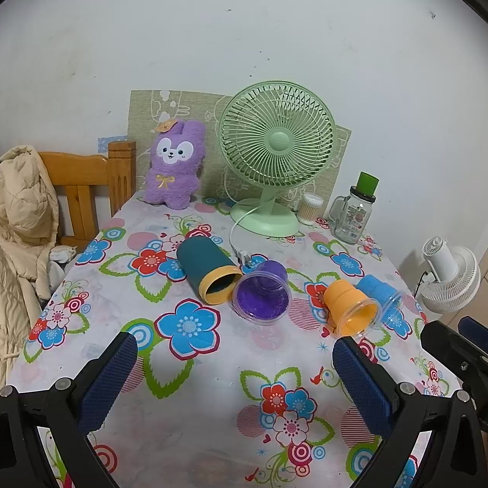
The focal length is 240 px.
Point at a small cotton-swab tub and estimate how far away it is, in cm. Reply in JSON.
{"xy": [309, 208], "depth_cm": 58.5}
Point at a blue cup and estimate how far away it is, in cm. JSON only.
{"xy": [380, 290], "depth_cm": 32.2}
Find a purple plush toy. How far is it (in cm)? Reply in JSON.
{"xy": [175, 167], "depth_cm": 49.4}
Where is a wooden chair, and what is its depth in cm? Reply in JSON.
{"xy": [89, 183], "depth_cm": 55.0}
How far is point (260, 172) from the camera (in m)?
0.412
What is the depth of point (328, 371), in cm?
27.1
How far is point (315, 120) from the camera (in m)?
0.337
